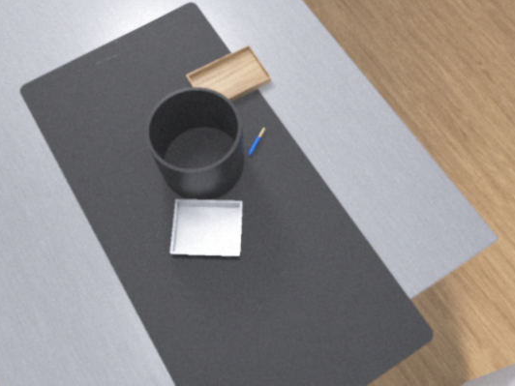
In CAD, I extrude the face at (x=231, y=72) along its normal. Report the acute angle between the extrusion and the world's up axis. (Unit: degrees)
0 deg

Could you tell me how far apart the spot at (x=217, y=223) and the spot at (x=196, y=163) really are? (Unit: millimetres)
104 mm

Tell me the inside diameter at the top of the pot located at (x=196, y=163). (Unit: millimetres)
124 mm

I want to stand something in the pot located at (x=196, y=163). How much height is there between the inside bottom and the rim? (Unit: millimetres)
111 mm

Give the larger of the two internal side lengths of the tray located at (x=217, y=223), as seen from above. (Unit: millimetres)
93 mm

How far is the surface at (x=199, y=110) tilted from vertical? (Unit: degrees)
1 deg

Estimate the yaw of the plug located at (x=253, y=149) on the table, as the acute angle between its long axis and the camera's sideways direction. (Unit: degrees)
63 deg

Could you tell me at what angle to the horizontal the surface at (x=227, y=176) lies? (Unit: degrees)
89 deg

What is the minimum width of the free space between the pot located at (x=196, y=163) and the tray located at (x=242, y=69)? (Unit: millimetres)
23 mm

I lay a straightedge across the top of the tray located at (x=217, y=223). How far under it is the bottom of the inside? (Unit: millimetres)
23 mm

